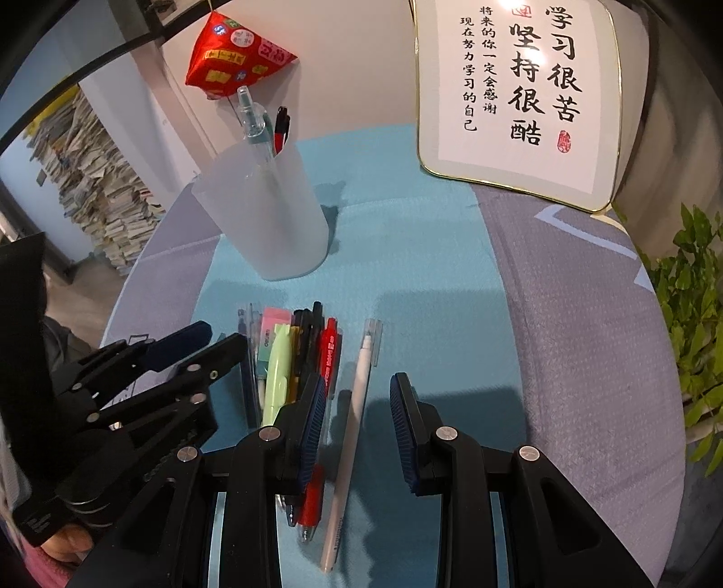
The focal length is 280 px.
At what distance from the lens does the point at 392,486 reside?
4.89 inches

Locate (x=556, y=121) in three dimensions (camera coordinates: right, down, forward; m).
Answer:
(0.165, -0.157, 0.149)

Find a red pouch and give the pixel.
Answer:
[235, 54]

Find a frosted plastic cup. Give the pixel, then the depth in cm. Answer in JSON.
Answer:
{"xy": [267, 212], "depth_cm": 15.4}

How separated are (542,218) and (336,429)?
8.71 inches

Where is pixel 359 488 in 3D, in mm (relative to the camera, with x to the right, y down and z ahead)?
(0, 96, 127)

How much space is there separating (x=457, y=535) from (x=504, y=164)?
0.26 meters

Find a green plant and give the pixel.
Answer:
(691, 316)

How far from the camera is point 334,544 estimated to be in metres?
0.11

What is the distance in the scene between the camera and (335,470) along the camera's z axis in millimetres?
134

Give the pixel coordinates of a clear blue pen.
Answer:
(253, 121)

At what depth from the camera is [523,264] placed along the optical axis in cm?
17.1

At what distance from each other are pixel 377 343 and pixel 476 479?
115 millimetres

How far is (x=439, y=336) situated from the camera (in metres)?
0.16

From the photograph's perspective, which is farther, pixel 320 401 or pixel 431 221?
pixel 431 221

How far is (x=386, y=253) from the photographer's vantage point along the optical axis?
0.20m

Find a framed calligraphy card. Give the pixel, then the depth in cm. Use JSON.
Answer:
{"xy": [519, 94], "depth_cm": 15.2}

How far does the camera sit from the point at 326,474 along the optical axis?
0.13 metres

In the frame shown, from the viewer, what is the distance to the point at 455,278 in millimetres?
179

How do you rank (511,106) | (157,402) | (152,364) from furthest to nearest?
(511,106), (152,364), (157,402)

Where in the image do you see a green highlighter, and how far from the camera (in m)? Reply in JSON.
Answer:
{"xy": [275, 375], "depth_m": 0.148}

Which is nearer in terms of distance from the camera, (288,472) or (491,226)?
(288,472)

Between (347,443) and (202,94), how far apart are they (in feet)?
2.33
